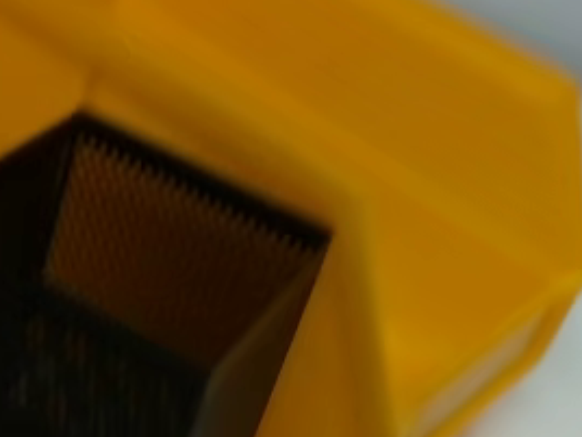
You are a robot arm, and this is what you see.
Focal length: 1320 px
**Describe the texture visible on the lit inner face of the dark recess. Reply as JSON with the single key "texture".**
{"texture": "fine ridged or mesh-like pattern"}

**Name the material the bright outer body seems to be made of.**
Plastic, it seems

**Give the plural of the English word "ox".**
Oxen

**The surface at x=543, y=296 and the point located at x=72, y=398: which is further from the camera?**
The surface at x=543, y=296

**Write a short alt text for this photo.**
Blurry close-up of a yellow-orange object with a dark opening

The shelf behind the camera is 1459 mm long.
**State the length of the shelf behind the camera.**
1459 mm

